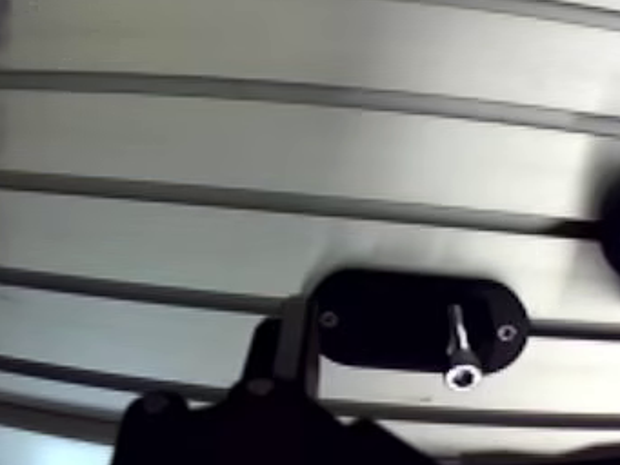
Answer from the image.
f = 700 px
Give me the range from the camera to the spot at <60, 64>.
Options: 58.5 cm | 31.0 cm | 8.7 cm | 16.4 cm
31.0 cm

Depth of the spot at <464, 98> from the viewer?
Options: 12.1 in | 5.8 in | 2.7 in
12.1 in

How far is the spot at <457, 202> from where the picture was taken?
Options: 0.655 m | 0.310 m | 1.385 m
0.310 m

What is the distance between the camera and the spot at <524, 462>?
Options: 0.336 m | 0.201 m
0.336 m

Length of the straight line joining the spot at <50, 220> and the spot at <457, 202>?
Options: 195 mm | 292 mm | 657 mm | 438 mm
195 mm

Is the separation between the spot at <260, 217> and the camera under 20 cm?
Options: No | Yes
No

